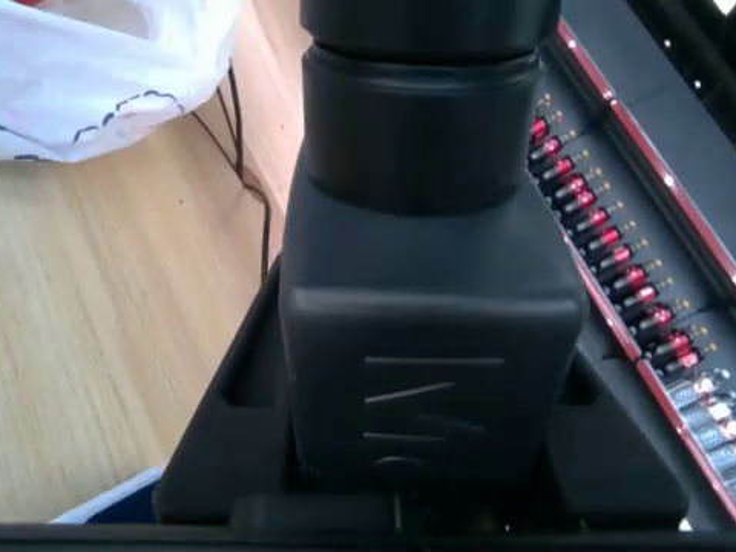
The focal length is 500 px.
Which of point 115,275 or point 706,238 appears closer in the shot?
point 115,275

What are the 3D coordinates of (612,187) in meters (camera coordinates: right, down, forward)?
(0.852, -0.307, 1.758)

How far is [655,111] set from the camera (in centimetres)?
171.2

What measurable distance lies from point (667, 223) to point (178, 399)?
185.5 centimetres

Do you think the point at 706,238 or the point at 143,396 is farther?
the point at 706,238

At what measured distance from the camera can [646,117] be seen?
1710mm

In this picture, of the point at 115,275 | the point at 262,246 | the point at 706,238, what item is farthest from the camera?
the point at 706,238

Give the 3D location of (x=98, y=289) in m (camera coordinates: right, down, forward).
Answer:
(-0.109, 0.005, 0.200)

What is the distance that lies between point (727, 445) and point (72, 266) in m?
1.844

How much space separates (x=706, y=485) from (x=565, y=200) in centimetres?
101.4

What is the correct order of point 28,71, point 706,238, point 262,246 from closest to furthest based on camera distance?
point 28,71 → point 262,246 → point 706,238

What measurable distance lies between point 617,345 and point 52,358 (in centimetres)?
186.6

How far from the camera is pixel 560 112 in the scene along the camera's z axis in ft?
5.956

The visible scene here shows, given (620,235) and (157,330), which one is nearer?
(157,330)

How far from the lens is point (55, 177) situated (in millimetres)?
214

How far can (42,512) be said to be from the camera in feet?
0.444

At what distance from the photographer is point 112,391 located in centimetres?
17.8

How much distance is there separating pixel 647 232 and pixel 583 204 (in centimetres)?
27.0

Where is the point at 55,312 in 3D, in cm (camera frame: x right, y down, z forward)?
(-11.1, 1.3, 17.5)

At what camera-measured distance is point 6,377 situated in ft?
0.481

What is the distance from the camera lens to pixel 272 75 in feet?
1.590

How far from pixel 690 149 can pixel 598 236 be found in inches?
17.41

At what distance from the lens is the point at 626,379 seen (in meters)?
1.727
